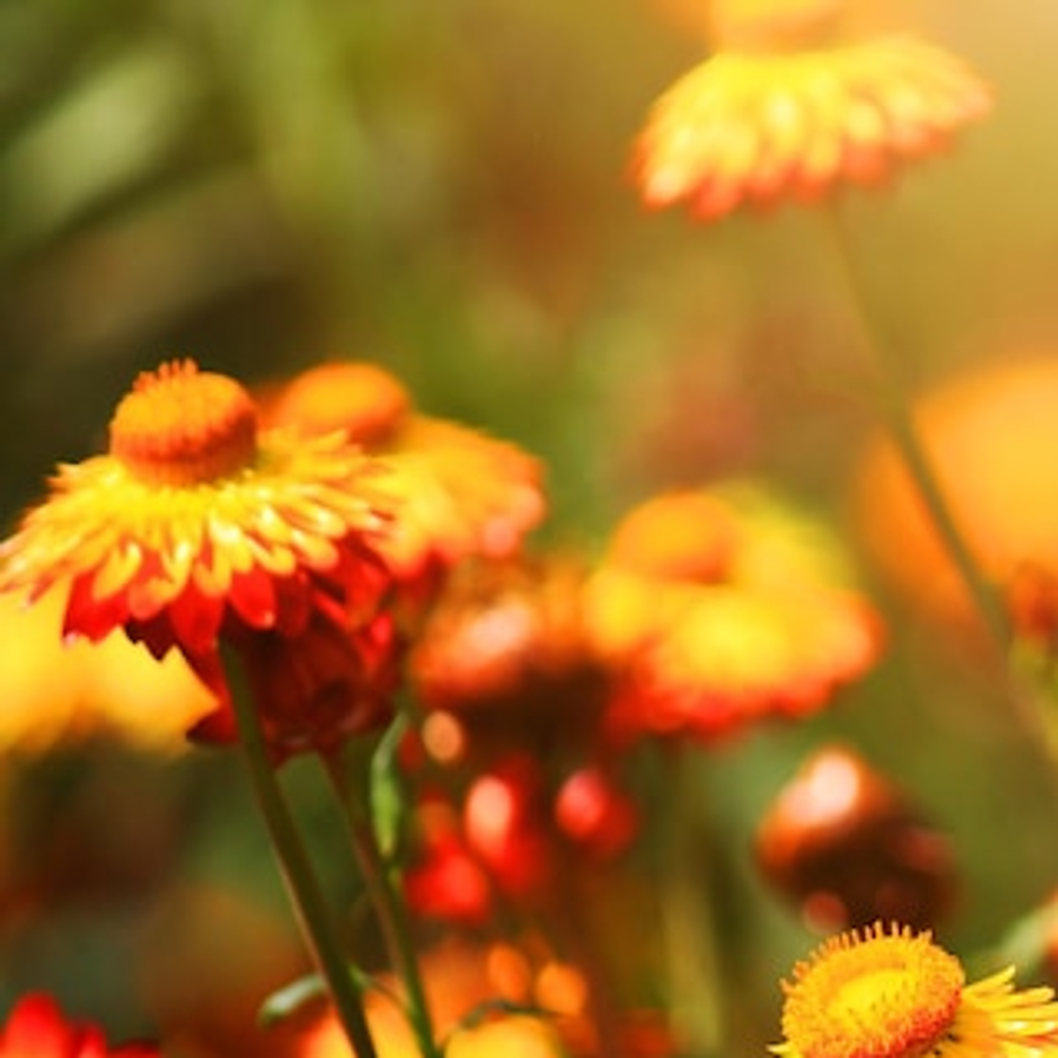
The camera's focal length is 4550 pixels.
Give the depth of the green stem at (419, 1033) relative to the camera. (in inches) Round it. Around 21 in.
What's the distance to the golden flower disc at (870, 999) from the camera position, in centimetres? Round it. Somewhere near 45 cm.
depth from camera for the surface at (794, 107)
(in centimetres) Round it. 58 cm, roughly.
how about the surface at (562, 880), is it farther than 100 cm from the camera No
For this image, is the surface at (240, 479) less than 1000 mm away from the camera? Yes
